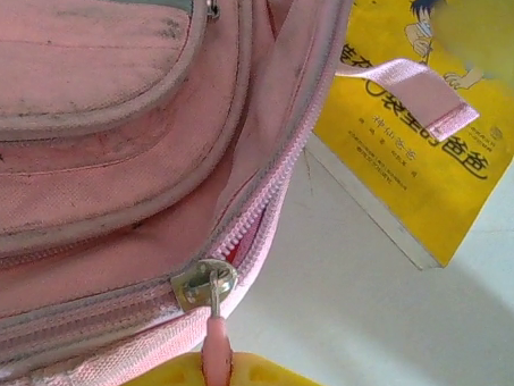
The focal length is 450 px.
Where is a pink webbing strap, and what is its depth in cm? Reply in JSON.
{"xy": [416, 95], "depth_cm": 26.4}
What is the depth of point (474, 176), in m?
0.269
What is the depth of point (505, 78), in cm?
13.5
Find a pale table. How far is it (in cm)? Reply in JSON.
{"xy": [394, 340], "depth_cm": 24.5}
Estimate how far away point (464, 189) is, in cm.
26.4
